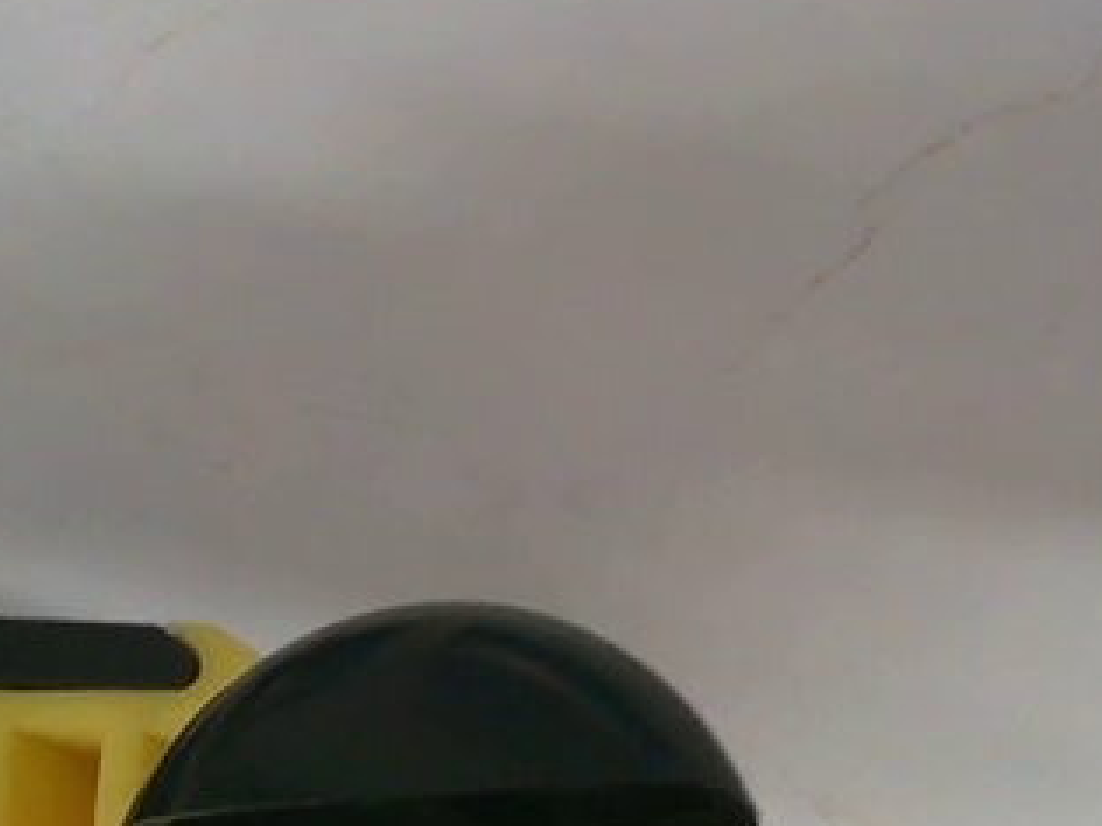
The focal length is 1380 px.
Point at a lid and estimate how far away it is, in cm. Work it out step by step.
Position in the image: (446, 736)
Edges: (169, 749), (704, 726)
Size in the image = √((704 - 169)² + (749 - 726)²) = 535 px
Actual size ≈ 3.9 cm
Distance from the camera = focal length × actual size / size in the image = 1380 × 3.9 / 535 = 10.1 cm
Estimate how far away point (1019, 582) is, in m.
0.221
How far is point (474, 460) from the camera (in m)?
0.270
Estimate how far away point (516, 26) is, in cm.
28.0
